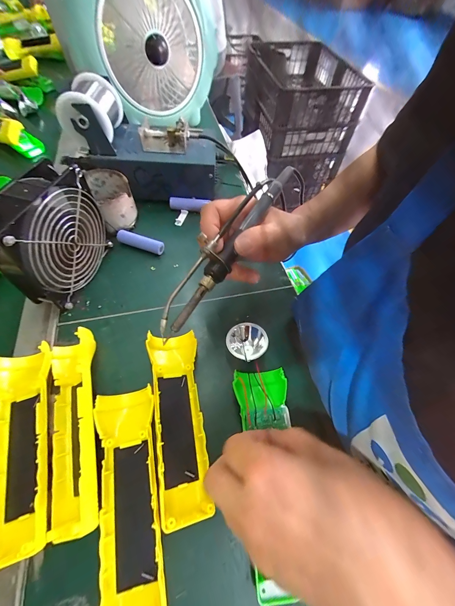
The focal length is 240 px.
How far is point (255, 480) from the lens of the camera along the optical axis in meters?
0.133

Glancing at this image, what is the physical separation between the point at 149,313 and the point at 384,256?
246 millimetres

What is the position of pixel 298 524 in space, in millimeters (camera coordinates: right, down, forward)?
(35, 107, 119)

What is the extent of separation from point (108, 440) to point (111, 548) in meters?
0.073

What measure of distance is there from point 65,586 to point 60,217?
30.4cm

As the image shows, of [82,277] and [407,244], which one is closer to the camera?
[407,244]

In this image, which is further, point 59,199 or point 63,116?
point 63,116

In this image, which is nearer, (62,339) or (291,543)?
(291,543)

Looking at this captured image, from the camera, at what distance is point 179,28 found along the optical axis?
1.509 ft

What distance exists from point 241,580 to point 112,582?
0.094 m

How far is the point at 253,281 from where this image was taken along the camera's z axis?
0.246 m

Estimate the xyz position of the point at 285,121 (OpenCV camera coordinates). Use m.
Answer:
(0.252, -0.793, 1.066)

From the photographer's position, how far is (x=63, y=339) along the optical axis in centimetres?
27.9

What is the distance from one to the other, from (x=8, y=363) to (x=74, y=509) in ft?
0.491

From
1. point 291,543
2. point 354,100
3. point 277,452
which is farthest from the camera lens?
point 354,100

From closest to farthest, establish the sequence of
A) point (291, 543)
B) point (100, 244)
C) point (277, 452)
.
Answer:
point (291, 543), point (277, 452), point (100, 244)

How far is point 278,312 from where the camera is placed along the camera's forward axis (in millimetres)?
322

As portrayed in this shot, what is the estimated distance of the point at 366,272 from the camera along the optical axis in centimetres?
17.1

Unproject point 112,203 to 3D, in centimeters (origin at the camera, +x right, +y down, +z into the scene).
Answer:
(-15.2, -13.1, 32.4)

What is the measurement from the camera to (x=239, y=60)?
2.012 meters

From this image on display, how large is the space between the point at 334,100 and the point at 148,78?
94.5 centimetres

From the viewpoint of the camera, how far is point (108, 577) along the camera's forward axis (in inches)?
6.86

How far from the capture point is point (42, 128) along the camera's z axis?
0.572m
